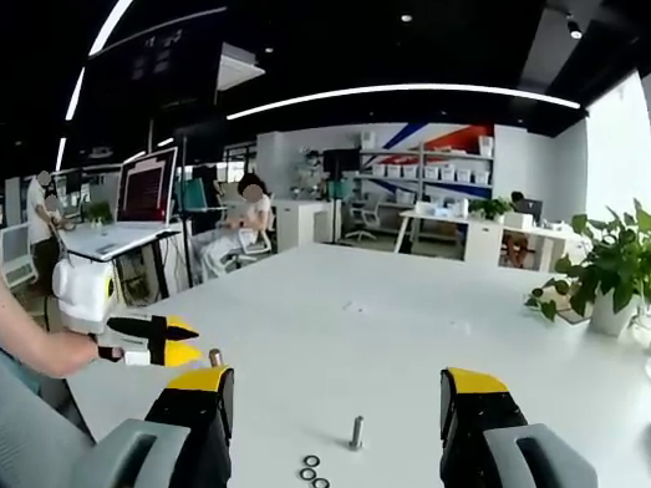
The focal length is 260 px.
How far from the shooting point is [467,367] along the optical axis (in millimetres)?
373

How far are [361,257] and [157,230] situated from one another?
30.45 inches

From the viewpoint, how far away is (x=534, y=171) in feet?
12.626

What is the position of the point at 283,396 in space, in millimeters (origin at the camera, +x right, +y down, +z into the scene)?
(-61, 215, 326)

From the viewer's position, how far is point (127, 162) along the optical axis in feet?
2.724

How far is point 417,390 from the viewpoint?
33.5 centimetres

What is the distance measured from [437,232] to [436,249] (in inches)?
21.21

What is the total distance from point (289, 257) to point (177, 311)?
563mm

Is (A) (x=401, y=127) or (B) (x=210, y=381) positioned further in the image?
(A) (x=401, y=127)

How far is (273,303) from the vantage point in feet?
2.104

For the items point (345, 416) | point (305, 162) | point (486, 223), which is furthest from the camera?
point (305, 162)

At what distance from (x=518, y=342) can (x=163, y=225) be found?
0.968 m

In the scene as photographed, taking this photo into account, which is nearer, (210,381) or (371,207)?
(210,381)

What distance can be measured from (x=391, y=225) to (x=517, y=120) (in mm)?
3646

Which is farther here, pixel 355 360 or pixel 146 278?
pixel 146 278

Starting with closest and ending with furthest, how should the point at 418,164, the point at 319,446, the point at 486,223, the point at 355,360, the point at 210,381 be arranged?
the point at 210,381 → the point at 319,446 → the point at 355,360 → the point at 486,223 → the point at 418,164

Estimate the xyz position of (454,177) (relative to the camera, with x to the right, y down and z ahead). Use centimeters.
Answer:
(262.5, -138.7, 481.6)

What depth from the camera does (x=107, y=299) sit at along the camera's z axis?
0.217 metres

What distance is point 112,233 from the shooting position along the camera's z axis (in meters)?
0.690

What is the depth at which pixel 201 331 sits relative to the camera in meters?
0.482

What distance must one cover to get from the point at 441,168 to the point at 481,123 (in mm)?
1380

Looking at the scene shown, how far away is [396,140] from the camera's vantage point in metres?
5.503

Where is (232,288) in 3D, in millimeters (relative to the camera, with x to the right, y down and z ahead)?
(-272, 126, 728)
